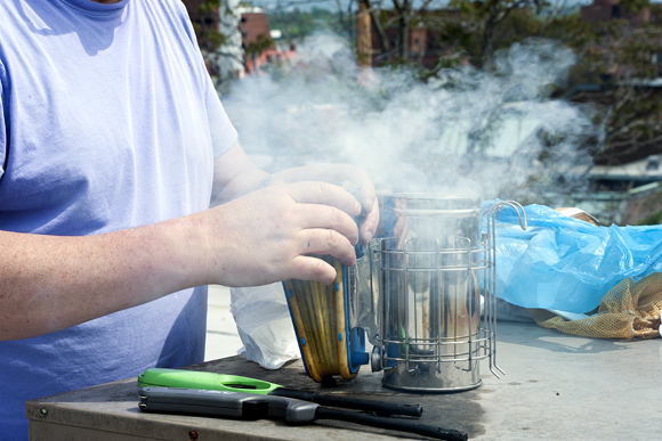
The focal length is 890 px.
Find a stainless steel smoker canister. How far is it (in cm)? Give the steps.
Pixel: (435, 292)
Endpoints: (433, 390), (435, 194)
Size in pixels = √((435 - 433)² + (390 - 194)²) = 196 px
Physical size ≈ 18.0 cm
Depth = focal length × physical size / size in pixels = 890 × 18.0 / 196 = 81.7 cm
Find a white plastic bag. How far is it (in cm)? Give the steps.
Pixel: (264, 325)
Endpoints: (250, 287), (280, 366)
Size in pixels = √((280 - 250)² + (366 - 287)²) = 85 px
Physical size ≈ 9.0 cm
Depth = focal length × physical size / size in pixels = 890 × 9.0 / 85 = 94.2 cm
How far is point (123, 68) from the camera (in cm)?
90.1
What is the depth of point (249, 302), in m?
0.954
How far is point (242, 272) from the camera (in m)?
0.756
